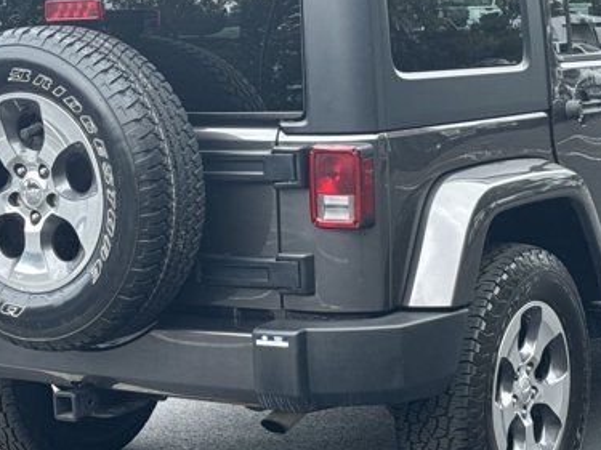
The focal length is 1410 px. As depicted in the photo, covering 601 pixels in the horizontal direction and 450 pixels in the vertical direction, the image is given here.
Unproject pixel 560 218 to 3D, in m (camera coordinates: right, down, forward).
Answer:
(0.85, -0.02, 4.59)

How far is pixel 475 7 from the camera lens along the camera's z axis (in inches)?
167

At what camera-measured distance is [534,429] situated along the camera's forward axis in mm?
4391

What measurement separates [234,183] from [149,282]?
1.29ft

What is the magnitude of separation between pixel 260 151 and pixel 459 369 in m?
0.82

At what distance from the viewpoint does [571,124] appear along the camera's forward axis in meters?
4.70

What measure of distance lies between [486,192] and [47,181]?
121 cm

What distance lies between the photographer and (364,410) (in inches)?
225

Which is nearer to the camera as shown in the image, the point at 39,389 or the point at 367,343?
the point at 367,343

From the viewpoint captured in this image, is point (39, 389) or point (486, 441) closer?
point (486, 441)

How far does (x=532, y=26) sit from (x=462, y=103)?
1.84 ft

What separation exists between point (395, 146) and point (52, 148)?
92 cm

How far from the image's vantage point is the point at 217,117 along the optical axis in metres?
3.95

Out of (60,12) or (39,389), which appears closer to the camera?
(60,12)

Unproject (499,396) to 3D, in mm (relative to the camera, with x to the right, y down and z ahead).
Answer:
(586, 506, 4137)

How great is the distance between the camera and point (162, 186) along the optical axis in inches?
144

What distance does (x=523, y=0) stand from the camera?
4.48m

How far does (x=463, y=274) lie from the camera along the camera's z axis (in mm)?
3850

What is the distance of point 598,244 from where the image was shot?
181 inches

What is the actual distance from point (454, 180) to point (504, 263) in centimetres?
32

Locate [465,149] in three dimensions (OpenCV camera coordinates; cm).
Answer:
(48, -22, 411)
